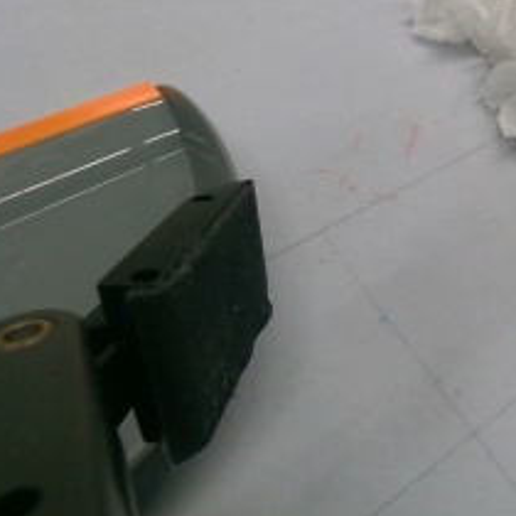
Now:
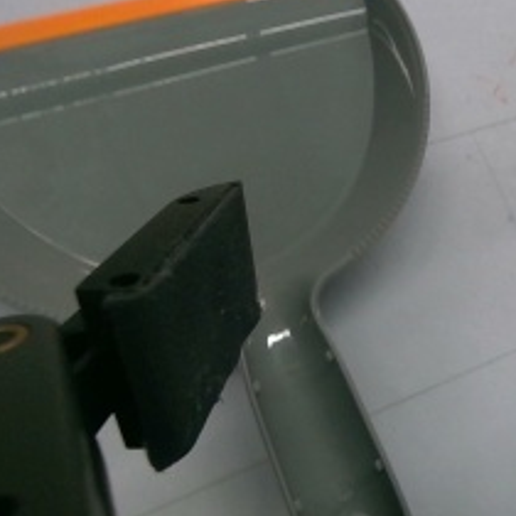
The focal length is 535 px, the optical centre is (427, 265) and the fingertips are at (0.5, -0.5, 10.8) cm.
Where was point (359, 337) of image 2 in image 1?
out of view
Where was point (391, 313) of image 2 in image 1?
[254, 475]
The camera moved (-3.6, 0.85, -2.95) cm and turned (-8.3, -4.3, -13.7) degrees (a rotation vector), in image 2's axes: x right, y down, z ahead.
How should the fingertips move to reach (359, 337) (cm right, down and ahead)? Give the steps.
Same point in image 1: out of view, so can't triangulate
Estimated depth ≈ 19.0 cm
Right of the camera = (x - centre x) × depth / focal length = (359 - 427) × 19.0 / 535 = -2.4 cm
Down from the camera = (y - centre y) × depth / focal length = (337 - 265) × 19.0 / 535 = 2.6 cm
From the fingertips = (right, down, depth) - fingertips = (-2.4, 2.6, 19.0) - (0.5, -0.5, 10.8) = (-2.9, 3.1, 8.2) cm
If I closed now, would that point be between the fingertips? no
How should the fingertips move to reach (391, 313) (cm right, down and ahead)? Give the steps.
Same point in image 1: (254, 475)
Lens distortion: small
Without the rotation = (254, 475) rotated by (8.3, 4.3, 13.7) degrees = (270, 348)
Parallax in x = 270 - 391 = -121 px
Pixels from centre = 270 - 427 = -157 px
Depth = (focal length × move right - pixels from centre × move ahead) / parallax = (535 × (-3.6) - (-157) × (-2.95)) / (-121) = (-1926 - 463.15) / (-121) = -2389.15 / (-121) = 19.7 cm
Right of the camera = (x - centre x) × depth / focal length = (391 - 427) × 19.7 / 535 = -1.3 cm
Down from the camera = (y - centre y) × depth / focal length = (313 - 265) × 19.7 / 535 = 1.8 cm
From the fingertips = (right, down, depth) - fingertips = (-1.3, 1.8, 19.7) - (0.5, -0.5, 10.8) = (-1.8, 2.3, 8.9) cm
If I closed now, would that point be between the fingertips? no
